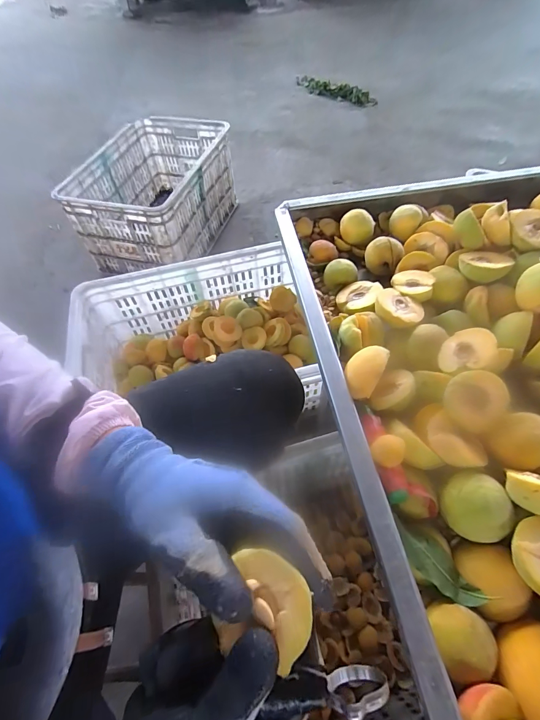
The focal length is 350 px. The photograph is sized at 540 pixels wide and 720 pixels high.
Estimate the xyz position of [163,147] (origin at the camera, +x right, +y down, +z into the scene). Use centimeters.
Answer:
(-40.8, -81.4, 133.6)

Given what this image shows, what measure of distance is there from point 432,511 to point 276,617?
20.6cm

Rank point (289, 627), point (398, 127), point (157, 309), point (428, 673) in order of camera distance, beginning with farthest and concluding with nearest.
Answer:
point (398, 127), point (157, 309), point (428, 673), point (289, 627)

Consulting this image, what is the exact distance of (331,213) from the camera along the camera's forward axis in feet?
1.94

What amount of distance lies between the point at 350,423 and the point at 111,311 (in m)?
0.70

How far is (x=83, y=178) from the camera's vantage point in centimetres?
106.8

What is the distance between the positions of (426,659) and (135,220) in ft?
3.47

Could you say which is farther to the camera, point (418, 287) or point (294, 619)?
point (418, 287)

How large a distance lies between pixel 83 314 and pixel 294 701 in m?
0.76

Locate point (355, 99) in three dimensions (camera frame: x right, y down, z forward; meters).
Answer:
(0.474, -1.441, 1.931)

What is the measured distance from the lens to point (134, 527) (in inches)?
8.06

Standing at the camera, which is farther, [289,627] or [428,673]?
[428,673]

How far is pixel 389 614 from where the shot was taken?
0.63 m

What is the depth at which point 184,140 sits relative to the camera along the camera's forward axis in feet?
4.25

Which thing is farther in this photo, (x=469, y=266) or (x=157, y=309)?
(x=157, y=309)

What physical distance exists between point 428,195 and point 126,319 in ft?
2.35

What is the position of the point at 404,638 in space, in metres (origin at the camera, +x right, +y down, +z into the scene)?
(0.098, 0.204, 0.255)

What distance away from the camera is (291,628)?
0.597 feet

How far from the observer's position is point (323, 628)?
23.91 inches

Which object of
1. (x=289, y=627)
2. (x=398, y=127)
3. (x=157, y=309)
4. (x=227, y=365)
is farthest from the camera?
(x=398, y=127)

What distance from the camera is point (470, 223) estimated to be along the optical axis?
1.631 ft

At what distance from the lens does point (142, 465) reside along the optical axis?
0.23 meters

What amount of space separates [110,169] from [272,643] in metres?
1.39
